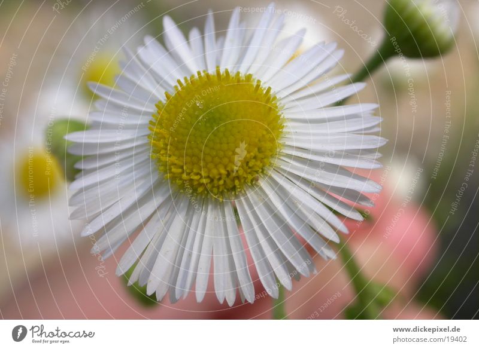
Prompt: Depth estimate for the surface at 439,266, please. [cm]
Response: 5.0 cm

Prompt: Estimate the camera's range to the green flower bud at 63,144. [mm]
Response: 41 mm

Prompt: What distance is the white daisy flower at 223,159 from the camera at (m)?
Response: 0.037 m

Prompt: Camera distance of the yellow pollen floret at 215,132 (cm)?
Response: 3.8 cm

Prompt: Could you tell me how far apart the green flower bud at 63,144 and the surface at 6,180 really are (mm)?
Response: 8 mm

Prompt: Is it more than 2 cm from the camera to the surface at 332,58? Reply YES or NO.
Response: YES

